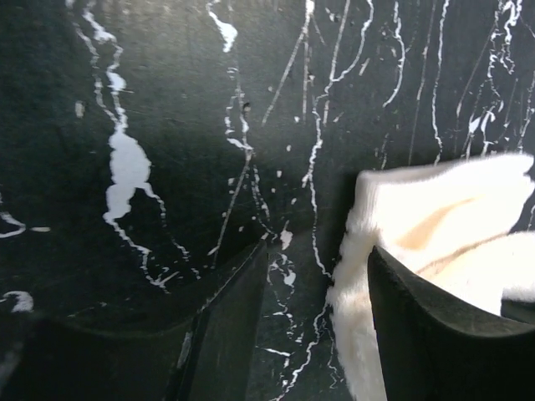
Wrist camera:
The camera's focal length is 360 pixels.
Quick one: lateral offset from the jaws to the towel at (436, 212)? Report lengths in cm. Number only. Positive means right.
+6.2

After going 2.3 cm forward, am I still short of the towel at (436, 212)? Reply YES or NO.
YES

